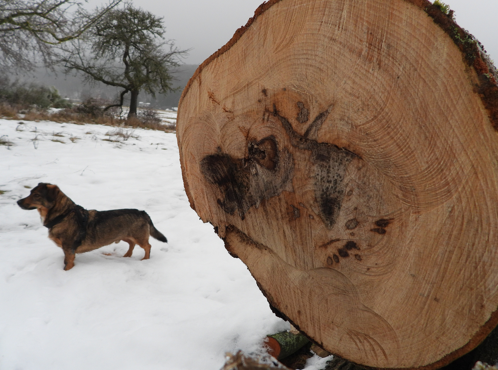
Query: Pixel (314, 268) vs the brown and black dog at pixel (87, 224): is the first one farther from the camera? Reply YES or NO.
Result: NO
Query: Which lies at a shorter distance from the camera: pixel (424, 88) or pixel (261, 224)?
Result: Should be pixel (424, 88).
Query: how far between pixel (314, 268) and the brown and black dog at pixel (87, 224)
Result: 1.259 m
